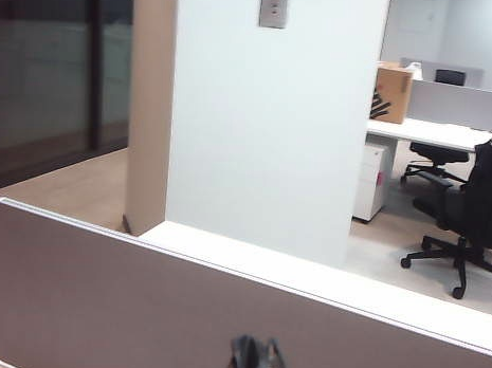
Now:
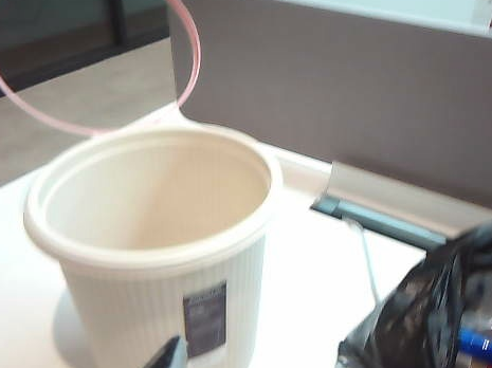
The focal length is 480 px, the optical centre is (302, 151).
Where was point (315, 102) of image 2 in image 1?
[161, 360]
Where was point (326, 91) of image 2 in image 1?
[173, 350]
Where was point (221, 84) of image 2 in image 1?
[47, 325]
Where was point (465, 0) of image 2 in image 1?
[351, 163]
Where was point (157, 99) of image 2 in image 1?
hidden
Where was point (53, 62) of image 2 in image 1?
out of view
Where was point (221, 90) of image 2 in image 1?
[47, 332]
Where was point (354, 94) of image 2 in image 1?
[207, 357]
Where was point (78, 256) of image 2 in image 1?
out of view
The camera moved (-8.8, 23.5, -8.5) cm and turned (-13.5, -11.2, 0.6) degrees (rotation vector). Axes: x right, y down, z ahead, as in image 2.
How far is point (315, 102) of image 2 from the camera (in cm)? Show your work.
In image 1: (161, 360)
Lens distortion: small
Corrected for the turn = (161, 360) rotated by (13.5, 11.2, -0.6) degrees = (266, 232)
Parallax in y = 232 - 102 = 130 px
Pixels from centre = 232 - 151 = 81 px
Depth = (focal length * move down - pixels from centre * move ahead) / parallax = (480 * 23.5 - 81 * (-8.5)) / 130 = (11280 - (-688.5)) / 130 = 11968.5 / 130 = 92.1 cm
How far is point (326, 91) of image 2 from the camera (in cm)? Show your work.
In image 1: (173, 350)
Lens distortion: small
Corrected for the turn = (173, 350) rotated by (13.5, 11.2, -0.6) degrees = (276, 224)
Parallax in y = 224 - 91 = 133 px
Pixels from centre = 224 - 151 = 73 px
Depth = (focal length * move down - pixels from centre * move ahead) / parallax = (480 * 23.5 - 73 * (-8.5)) / 133 = (11280 - (-620.5)) / 133 = 11900.5 / 133 = 89.5 cm
